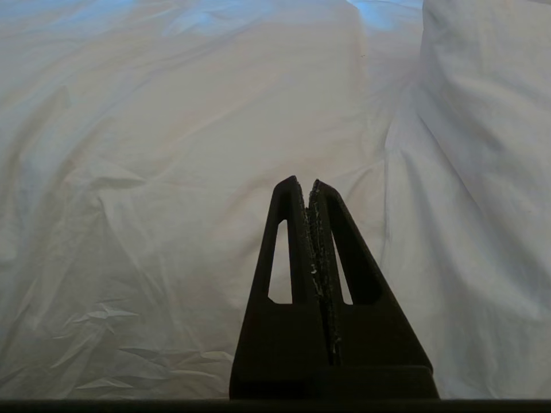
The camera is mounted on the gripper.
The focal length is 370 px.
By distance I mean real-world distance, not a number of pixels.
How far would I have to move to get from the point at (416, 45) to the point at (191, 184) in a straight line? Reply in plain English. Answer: roughly 40.7 cm
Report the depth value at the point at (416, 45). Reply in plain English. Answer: The point at (416, 45) sits about 53.8 cm away.
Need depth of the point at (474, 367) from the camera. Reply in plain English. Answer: Roughly 27.4 cm.
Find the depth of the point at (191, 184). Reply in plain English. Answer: It's about 34.3 cm away.
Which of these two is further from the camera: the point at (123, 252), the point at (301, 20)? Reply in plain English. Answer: The farther one is the point at (301, 20).
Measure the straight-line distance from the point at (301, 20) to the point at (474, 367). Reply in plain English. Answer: It's about 57.0 cm.
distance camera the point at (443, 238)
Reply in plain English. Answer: It's roughly 29.5 cm from the lens.
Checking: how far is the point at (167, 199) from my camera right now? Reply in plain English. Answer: Looks like 34.3 cm.
